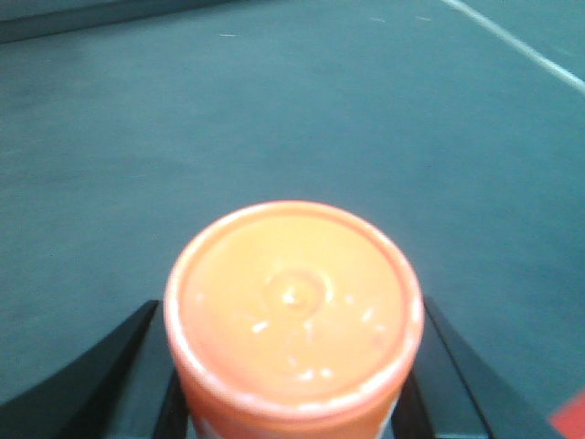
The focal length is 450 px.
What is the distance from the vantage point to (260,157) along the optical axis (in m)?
0.618

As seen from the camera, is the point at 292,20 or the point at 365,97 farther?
the point at 292,20

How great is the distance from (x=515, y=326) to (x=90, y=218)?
0.482m

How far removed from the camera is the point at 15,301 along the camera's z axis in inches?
18.15

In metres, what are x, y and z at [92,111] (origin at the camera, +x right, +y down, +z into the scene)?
(-0.280, -0.131, 0.668)

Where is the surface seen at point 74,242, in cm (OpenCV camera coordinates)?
(-23.4, 4.8, 51.1)

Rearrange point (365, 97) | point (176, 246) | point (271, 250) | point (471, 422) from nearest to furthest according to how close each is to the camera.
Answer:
point (471, 422), point (271, 250), point (176, 246), point (365, 97)

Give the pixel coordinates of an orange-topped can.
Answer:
(292, 302)

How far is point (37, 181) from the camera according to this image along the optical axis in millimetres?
572

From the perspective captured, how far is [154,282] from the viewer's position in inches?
18.99

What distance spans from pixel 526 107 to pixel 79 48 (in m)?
0.746

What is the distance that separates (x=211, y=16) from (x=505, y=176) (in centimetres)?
59.2

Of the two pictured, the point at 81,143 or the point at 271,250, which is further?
the point at 81,143

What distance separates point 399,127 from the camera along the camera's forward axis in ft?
2.227

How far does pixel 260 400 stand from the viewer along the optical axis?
0.074 meters

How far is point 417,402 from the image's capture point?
0.259 feet

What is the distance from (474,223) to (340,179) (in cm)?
17.4

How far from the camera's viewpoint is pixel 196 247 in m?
0.094
